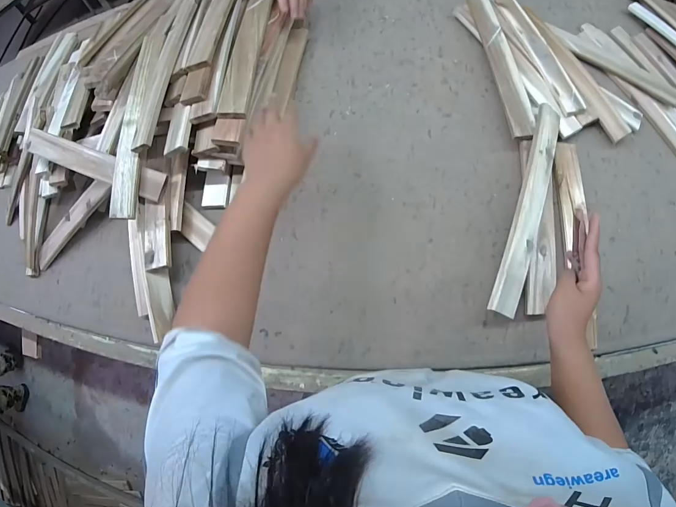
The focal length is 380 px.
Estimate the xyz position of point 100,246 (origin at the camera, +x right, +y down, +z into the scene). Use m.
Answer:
(-0.517, -0.003, 0.696)

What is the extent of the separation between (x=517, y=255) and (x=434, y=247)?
138 millimetres

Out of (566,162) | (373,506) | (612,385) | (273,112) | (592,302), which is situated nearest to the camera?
(373,506)

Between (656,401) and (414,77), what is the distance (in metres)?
1.795

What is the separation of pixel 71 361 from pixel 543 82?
8.008 ft

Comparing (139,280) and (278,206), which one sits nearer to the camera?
(278,206)

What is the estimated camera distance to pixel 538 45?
1.932ft

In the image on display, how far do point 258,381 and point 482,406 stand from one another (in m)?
0.211

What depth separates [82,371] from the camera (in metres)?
1.650

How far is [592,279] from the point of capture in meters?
0.358

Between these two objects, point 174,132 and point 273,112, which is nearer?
point 273,112

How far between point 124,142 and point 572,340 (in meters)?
0.748

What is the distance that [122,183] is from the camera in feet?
1.870

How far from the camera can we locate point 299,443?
0.773 ft

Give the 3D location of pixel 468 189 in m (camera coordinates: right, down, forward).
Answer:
(0.220, -0.107, 0.602)

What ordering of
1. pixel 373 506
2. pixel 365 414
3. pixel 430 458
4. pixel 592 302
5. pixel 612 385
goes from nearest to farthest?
pixel 373 506 < pixel 430 458 < pixel 365 414 < pixel 592 302 < pixel 612 385

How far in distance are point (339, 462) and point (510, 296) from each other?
15.16 inches

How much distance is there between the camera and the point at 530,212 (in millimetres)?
518

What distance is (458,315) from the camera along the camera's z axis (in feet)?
1.846

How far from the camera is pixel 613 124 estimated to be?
545 mm

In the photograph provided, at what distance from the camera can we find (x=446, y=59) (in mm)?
662

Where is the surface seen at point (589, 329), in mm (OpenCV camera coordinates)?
(403, 135, 504)
